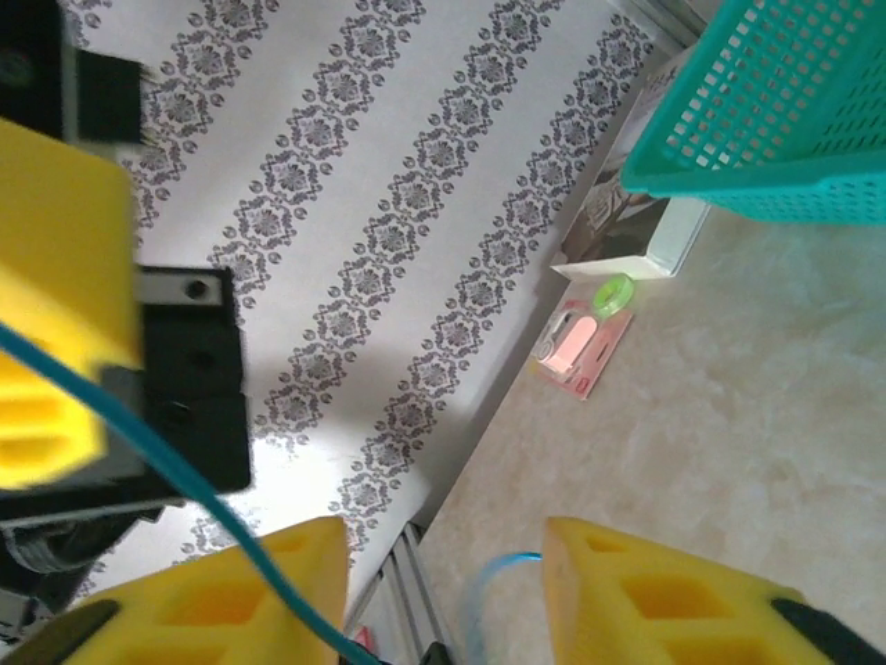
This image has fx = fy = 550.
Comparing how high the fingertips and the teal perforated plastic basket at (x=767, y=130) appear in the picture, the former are lower.
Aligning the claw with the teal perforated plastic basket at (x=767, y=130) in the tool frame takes 24.8 centimetres to the right and 3.6 centimetres up.
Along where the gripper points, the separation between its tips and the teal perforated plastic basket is 36.8 centimetres.
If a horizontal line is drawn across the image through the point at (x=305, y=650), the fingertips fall above it.
